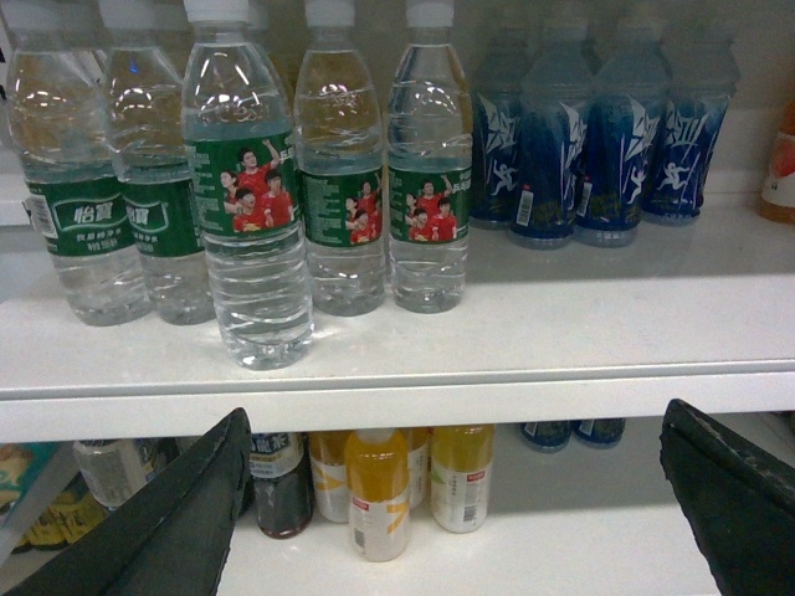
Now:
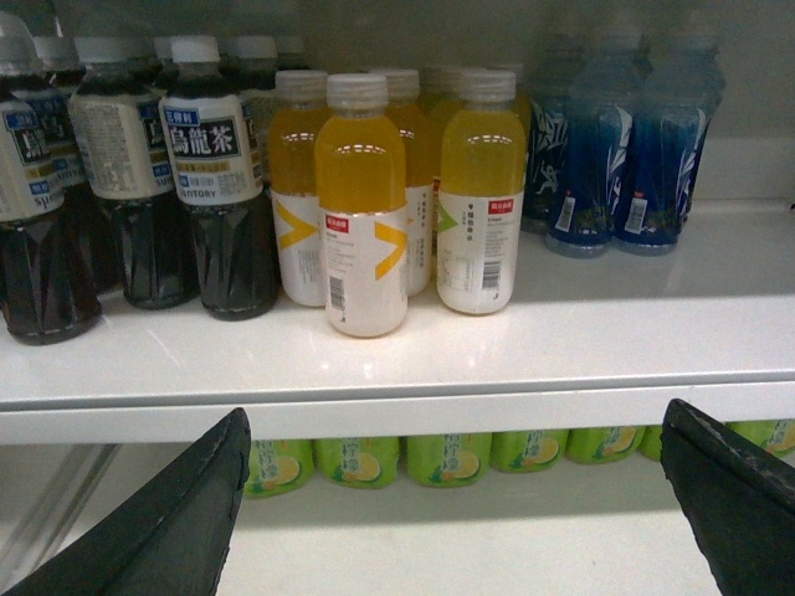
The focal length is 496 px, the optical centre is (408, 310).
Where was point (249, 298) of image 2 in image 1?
[293, 526]
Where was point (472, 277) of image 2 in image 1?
[458, 513]
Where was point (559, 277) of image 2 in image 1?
[527, 481]
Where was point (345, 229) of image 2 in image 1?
[367, 508]
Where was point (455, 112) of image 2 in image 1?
hidden
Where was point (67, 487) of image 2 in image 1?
out of view
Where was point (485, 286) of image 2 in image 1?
[467, 518]
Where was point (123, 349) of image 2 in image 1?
hidden
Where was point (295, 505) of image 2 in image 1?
out of view
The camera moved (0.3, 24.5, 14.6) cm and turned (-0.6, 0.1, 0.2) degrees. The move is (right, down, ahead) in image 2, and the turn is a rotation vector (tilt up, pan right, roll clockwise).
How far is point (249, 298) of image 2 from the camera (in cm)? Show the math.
In image 1: (293, 526)
Lens distortion: small
Without the rotation = (293, 526) rotated by (0.6, -0.1, -0.2) degrees = (293, 520)
Parallax in y = 520 - 298 = 222 px
Pixels from centre = 520 - 310 = 210 px
Depth = (focal length × move down - pixels from centre × move ahead) / parallax = (496 × 24.5 - 210 × 14.6) / 222 = (12152 - 3066) / 222 = 9086 / 222 = 40.9 cm
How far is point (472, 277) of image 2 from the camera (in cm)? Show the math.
In image 1: (458, 513)
Lens distortion: small
Without the rotation = (458, 513) rotated by (0.6, -0.1, -0.2) degrees = (458, 507)
Parallax in y = 507 - 277 = 230 px
Pixels from centre = 507 - 310 = 197 px
Depth = (focal length × move down - pixels from centre × move ahead) / parallax = (496 × 24.5 - 197 × 14.6) / 230 = (12152 - 2876.2) / 230 = 9275.8 / 230 = 40.3 cm
